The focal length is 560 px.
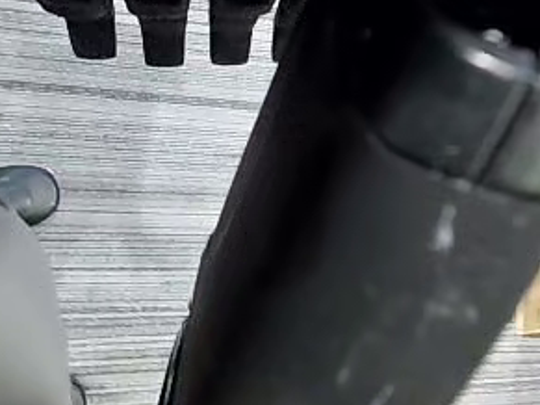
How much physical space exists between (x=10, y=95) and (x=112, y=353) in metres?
0.303

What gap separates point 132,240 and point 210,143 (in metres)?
0.141

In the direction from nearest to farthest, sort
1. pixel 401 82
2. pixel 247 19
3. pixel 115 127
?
pixel 401 82
pixel 247 19
pixel 115 127

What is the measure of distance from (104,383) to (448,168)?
2.143 feet

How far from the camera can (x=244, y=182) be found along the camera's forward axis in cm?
6.5

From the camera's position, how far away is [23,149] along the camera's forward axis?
0.570 m

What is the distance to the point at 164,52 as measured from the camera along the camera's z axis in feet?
0.708

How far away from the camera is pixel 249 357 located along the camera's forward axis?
6.6 cm

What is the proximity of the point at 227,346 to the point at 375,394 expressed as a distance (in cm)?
1.7

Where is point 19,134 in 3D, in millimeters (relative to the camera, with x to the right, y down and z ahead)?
(-262, -70, 566)

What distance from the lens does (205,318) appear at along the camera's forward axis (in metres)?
0.071

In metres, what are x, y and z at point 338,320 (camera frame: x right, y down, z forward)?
(0.007, 0.012, 0.059)

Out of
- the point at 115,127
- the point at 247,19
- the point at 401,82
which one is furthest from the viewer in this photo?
the point at 115,127

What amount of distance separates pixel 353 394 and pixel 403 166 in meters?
0.028

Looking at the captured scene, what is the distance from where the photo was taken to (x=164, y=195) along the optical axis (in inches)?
25.08

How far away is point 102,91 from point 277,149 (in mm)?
578

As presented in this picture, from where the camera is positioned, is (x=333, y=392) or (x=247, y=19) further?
(x=247, y=19)

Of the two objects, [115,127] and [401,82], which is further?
[115,127]

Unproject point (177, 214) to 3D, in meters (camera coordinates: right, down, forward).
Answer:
(-0.107, 0.014, 0.646)

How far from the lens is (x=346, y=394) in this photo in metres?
0.064

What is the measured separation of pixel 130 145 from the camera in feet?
2.016

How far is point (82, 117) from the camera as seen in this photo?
59.0 cm

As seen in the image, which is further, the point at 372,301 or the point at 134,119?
the point at 134,119
